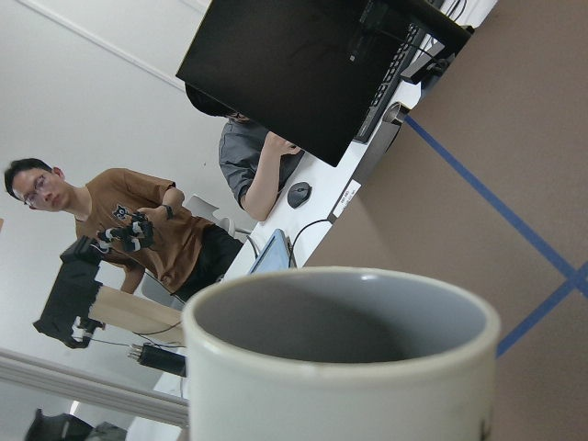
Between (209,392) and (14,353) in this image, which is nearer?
(209,392)

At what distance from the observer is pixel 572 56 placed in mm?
451

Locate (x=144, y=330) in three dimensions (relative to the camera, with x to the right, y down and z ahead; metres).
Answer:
(-0.555, 0.414, 1.573)

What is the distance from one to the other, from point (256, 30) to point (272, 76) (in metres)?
0.08

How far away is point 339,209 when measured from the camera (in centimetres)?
88.9

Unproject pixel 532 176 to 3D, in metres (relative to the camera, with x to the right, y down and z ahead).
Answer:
(0.242, -0.043, 0.429)

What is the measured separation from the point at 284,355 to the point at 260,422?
2.43 inches

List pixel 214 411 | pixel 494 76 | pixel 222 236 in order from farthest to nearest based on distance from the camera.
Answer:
1. pixel 222 236
2. pixel 494 76
3. pixel 214 411

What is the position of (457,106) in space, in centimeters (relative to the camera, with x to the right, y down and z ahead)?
(23.1, -15.9, 59.7)

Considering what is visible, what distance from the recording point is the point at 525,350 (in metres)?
0.36

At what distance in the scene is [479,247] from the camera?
450 millimetres

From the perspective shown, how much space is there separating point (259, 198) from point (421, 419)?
1.42 m

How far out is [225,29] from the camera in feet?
2.33

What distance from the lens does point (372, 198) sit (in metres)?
0.69

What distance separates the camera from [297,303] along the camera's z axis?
149mm

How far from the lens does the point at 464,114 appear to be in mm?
575

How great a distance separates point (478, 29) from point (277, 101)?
340 millimetres

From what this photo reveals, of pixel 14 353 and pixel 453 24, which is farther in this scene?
pixel 14 353

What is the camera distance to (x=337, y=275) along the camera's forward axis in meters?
0.15

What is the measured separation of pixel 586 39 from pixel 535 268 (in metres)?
0.26

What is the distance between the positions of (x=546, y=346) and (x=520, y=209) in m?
0.14

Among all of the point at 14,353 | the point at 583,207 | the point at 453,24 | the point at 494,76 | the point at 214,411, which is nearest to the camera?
the point at 214,411
